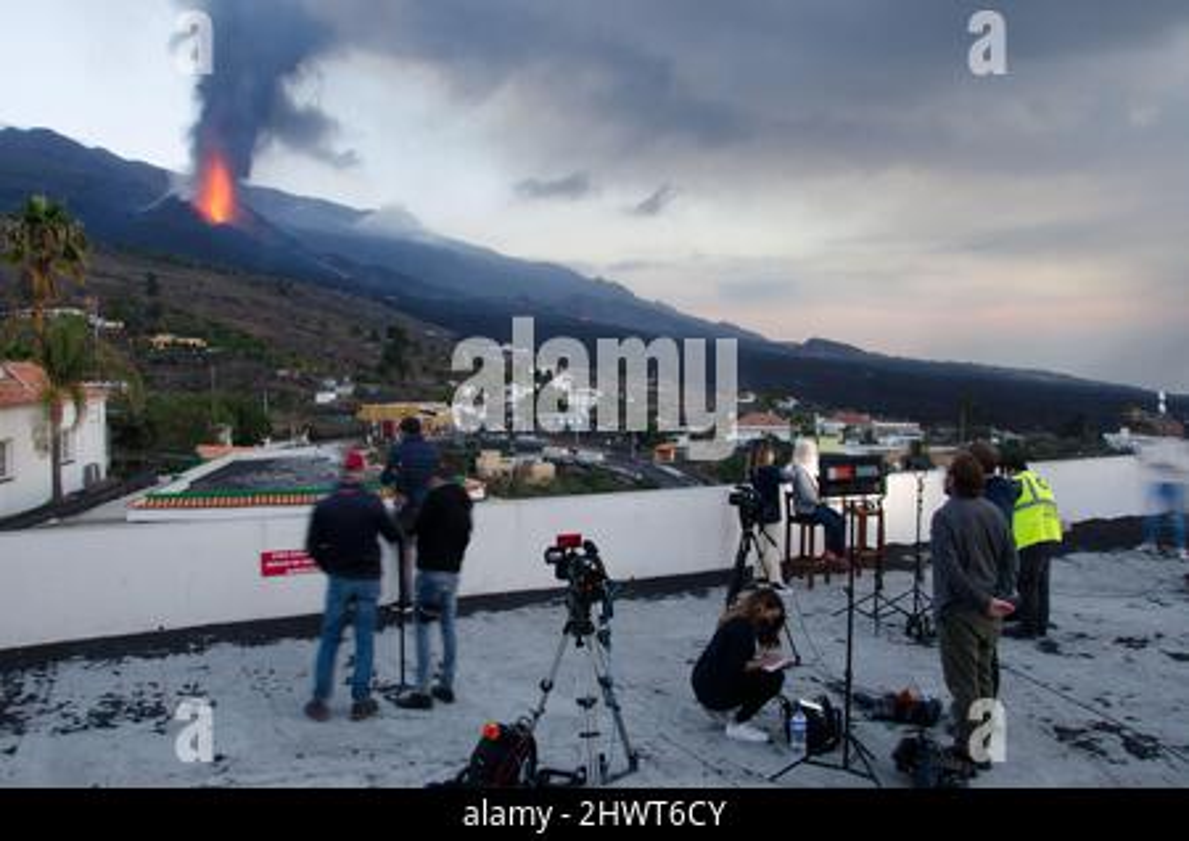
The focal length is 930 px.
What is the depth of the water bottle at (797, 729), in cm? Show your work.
Opposite edges: (799, 708), (800, 756)
Physical span ≈ 25.0 cm
Span in the image = √((800 − 799)² + (756 − 708)²) = 48 px
Distance = focal length × physical span / span in the image = 930 × 25.0 / 48 = 484.4 cm
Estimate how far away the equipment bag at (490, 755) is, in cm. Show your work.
Opposite edges: (454, 778), (536, 778)
Physical span ≈ 36.5 cm
Span in the image = 536 − 454 = 82 px
Distance = focal length × physical span / span in the image = 930 × 36.5 / 82 = 414.0 cm
